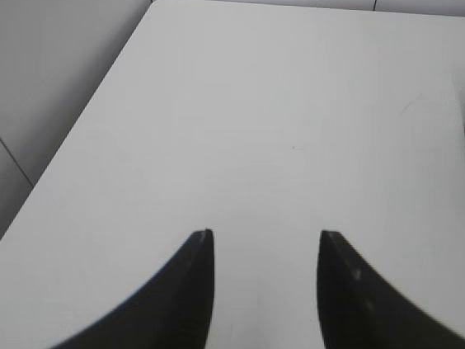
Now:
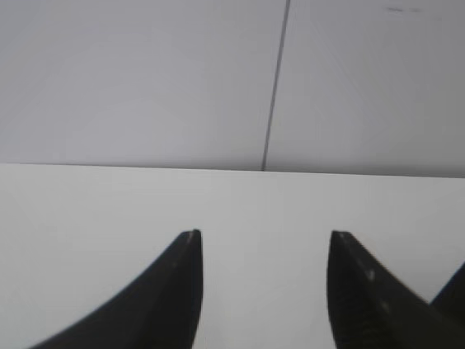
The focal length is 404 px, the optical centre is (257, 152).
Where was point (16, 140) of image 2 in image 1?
out of view
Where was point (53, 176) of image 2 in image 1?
[196, 17]
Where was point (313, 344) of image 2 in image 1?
[387, 121]
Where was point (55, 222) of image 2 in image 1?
[205, 47]
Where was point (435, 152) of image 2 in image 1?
out of view
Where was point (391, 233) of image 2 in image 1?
[460, 61]
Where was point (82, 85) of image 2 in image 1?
out of view
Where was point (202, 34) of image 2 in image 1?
out of view
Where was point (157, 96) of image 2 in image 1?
out of view
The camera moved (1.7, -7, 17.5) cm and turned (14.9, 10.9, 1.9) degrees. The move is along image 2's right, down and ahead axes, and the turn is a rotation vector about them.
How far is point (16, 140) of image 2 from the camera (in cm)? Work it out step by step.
Same point in image 1: out of view, so can't triangulate
Depth ≈ 54.2 cm
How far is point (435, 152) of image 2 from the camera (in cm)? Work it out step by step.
Same point in image 1: out of view, so can't triangulate
Depth ≈ 59.5 cm
